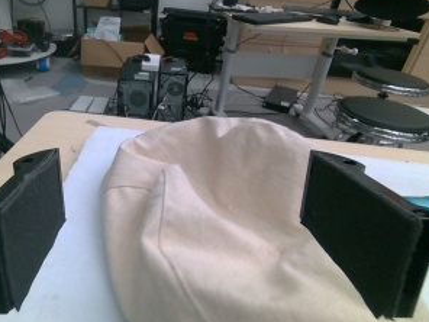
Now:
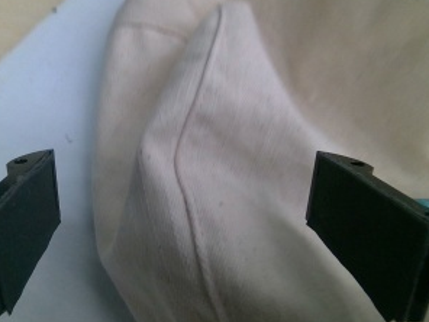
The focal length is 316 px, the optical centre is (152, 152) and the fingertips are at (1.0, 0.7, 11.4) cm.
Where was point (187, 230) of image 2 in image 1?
[172, 273]
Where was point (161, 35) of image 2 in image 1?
[134, 189]
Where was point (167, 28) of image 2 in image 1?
[136, 185]
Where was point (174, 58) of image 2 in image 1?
[145, 200]
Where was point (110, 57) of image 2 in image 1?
[107, 207]
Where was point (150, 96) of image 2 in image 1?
[136, 223]
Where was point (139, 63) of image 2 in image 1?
[125, 206]
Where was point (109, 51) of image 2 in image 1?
[105, 204]
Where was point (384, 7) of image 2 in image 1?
[246, 154]
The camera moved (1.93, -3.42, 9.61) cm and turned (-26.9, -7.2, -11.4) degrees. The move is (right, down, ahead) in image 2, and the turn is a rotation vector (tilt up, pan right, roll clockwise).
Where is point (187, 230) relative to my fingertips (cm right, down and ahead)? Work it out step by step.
In image 1: (172, 273)
Lens distortion: small
With the camera's turn undone = (172, 273) rotated by (26.9, 7.2, 11.4) degrees = (202, 126)
Disparity in y = 126 - 230 = -104 px
Pixels from centre = 126 - 152 = -26 px
Depth = (focal length × move down - pixels from centre × move ahead) / disparity = (316 × (-3.42) - (-26) × 9.61) / (-104) = (-1080.72 - (-249.86)) / (-104) = -830.86 / (-104) = 8.0 cm
Right of the camera = (x - centre x) × depth / focal length = (187 - 152) × 8.0 / 316 = 0.9 cm
Down from the camera = (y - centre y) × depth / focal length = (230 - 152) × 8.0 / 316 = 2.0 cm
Offset = (right, down, depth) - fingertips = (0.9, 2.0, 8.0) - (1.0, 0.7, 11.4) = (-0.1, 1.3, -3.4) cm
Between the fingers? maybe
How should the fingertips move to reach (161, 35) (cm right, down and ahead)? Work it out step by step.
In image 1: (134, 189)
Lens distortion: small
With the camera's turn undone = (134, 189) rotated by (26.9, 7.2, 11.4) degrees = (183, 36)
Disparity in x = 183 - 161 = 22 px
Pixels from centre = 183 - 152 = 31 px
Depth = (focal length × move right - pixels from centre × move ahead) / disparity = (316 × 1.93 - 31 × 9.61) / 22 = (609.88 - 297.91) / 22 = 311.97 / 22 = 14.2 cm
Right of the camera = (x - centre x) × depth / focal length = (161 - 152) × 14.2 / 316 = 0.4 cm
Down from the camera = (y - centre y) × depth / focal length = (35 - 152) × 14.2 / 316 = -5.3 cm
Offset = (right, down, depth) - fingertips = (0.4, -5.3, 14.2) - (1.0, 0.7, 11.4) = (-0.6, -6.0, 2.8) cm
Between the fingers? no
